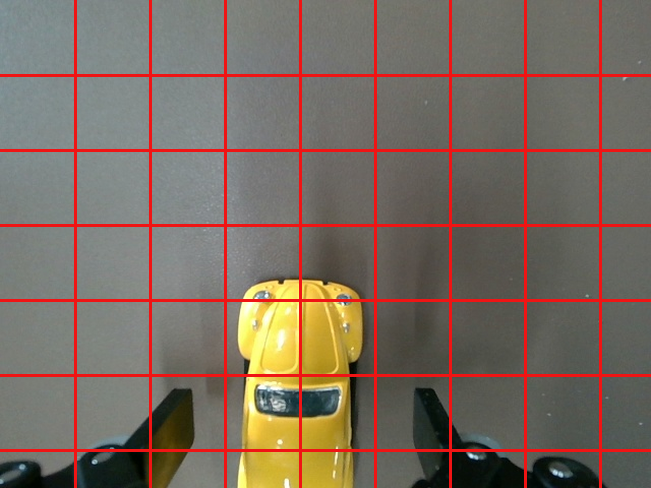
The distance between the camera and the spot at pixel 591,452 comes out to 17.4 cm.
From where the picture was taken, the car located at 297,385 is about 13.5 cm away.
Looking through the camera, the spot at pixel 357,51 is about 15.2 cm away.
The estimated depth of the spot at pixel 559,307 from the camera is 16.6 cm.
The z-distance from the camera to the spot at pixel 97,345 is 15.9 cm.
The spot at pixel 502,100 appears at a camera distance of 15.6 cm.
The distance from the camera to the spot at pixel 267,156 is 15.4 cm.
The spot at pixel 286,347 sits 13.7 cm from the camera.
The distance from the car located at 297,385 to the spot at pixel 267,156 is 8.7 cm.
